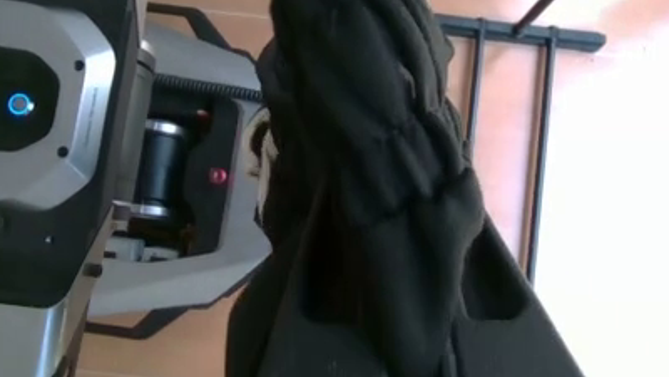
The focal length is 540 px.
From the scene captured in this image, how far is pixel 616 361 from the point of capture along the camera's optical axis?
1.133 metres

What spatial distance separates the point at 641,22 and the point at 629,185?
14.36 inches

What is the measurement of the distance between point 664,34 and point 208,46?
983mm

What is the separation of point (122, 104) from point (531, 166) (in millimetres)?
958

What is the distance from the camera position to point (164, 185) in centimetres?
98.3

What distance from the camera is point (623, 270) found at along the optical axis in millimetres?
1140

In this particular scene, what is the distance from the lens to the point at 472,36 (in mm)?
1191

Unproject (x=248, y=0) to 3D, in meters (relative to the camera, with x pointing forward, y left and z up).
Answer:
(1.215, 0.193, 0.423)

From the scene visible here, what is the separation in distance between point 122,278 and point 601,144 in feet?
3.274

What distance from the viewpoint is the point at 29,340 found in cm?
34.6

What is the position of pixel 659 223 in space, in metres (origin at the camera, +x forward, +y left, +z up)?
(1.140, -0.701, -0.076)

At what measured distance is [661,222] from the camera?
3.740 ft

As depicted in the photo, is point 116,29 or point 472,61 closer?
point 116,29

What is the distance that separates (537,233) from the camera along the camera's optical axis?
1.155 meters

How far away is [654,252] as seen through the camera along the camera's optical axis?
44.80 inches

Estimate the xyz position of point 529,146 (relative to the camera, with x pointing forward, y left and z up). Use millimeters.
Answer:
(1167, -427, 91)

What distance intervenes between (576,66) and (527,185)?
0.287m

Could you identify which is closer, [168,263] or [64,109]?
[64,109]

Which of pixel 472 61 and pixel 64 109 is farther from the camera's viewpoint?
pixel 472 61

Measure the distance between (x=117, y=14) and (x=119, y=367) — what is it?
1034 mm

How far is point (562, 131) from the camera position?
1165 millimetres
